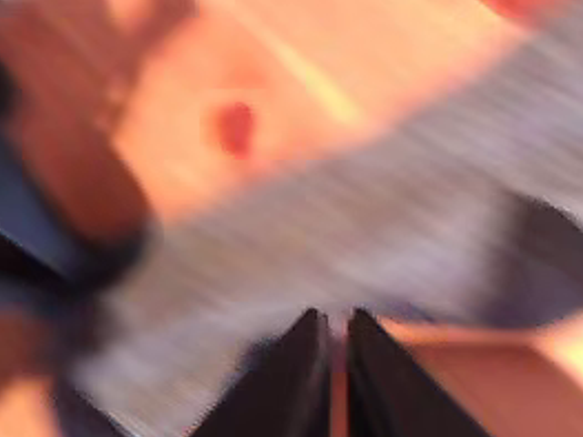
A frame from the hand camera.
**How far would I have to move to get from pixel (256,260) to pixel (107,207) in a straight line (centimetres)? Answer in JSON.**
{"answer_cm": 5}

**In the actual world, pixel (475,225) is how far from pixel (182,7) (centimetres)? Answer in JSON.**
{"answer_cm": 12}

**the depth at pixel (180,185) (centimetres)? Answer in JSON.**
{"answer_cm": 29}

